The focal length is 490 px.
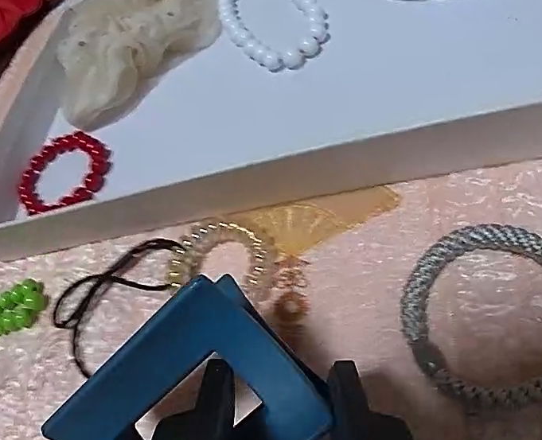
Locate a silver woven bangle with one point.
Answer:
(497,315)

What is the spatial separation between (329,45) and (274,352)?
0.535 ft

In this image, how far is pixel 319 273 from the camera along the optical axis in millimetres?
164

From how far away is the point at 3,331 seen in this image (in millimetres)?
210

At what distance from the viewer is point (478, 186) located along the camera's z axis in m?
0.157

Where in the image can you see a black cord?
(116, 271)

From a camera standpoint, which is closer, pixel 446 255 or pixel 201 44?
pixel 446 255

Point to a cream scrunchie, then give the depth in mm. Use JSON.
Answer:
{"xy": [130, 36], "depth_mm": 249}

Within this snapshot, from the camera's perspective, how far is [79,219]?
197 mm

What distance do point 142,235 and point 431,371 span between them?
0.430 feet

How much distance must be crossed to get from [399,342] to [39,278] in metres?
0.174

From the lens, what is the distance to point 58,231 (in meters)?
0.207

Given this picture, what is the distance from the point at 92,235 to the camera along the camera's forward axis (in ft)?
0.692

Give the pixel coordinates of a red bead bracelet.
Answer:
(66, 172)

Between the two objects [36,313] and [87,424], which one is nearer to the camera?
[87,424]

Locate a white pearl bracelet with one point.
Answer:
[274,17]

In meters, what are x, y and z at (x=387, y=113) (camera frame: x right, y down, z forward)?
(0.046, -0.043, 0.188)

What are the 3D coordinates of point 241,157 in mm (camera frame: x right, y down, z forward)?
(-12, -27, 206)

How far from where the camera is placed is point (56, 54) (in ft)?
1.021

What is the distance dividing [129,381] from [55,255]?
134mm

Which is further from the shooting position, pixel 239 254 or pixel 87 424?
pixel 239 254

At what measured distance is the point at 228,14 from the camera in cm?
26.6

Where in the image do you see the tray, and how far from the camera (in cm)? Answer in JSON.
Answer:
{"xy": [345, 172], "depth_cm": 16.4}
